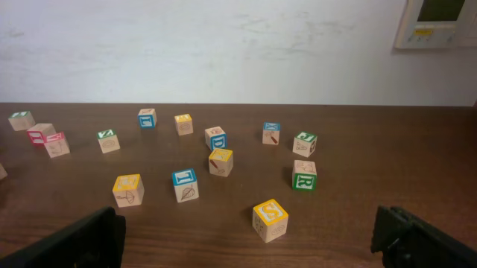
the W-sided cube at column 184, row 179 left/right of gripper: Left.
gripper lateral delta to the green R-sided cube at column 303, row 179: Right by 9.2cm.
remaining gripper advance to the green R-sided cube at column 303, row 179: 20.9cm.
remaining stroke from the jaw tips to the W-sided cube at column 184, row 179: 19.3cm.
